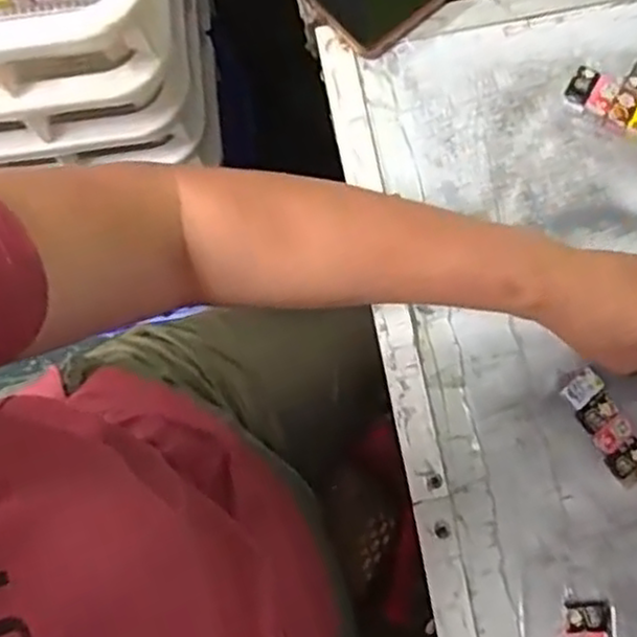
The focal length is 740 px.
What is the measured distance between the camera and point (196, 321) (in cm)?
62.2

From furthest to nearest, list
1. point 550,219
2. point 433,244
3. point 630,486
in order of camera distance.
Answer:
point 550,219
point 630,486
point 433,244

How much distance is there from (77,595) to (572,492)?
0.32 metres

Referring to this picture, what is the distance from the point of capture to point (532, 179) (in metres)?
0.52

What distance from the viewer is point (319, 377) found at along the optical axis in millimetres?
584

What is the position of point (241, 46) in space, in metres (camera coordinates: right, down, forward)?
(-0.119, -0.446, 1.236)

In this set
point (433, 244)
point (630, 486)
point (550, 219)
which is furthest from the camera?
point (550, 219)

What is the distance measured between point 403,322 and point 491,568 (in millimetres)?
171

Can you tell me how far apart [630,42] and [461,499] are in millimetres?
355

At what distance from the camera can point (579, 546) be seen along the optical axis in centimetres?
45.9

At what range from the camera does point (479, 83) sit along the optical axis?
536mm

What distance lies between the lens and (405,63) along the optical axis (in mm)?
547

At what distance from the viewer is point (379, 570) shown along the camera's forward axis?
632 millimetres

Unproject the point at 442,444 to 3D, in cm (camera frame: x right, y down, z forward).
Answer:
(8.5, 8.3, 48.6)

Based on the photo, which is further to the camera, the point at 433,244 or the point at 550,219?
the point at 550,219

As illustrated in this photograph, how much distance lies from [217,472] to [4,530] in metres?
0.20

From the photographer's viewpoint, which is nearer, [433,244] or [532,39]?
[433,244]

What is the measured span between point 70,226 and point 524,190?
12.34 inches

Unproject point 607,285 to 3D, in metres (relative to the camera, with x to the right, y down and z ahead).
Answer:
(0.170, -0.020, 0.415)

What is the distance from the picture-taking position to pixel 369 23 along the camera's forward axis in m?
0.55

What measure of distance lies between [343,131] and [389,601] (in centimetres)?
38.9

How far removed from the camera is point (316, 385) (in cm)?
58.4
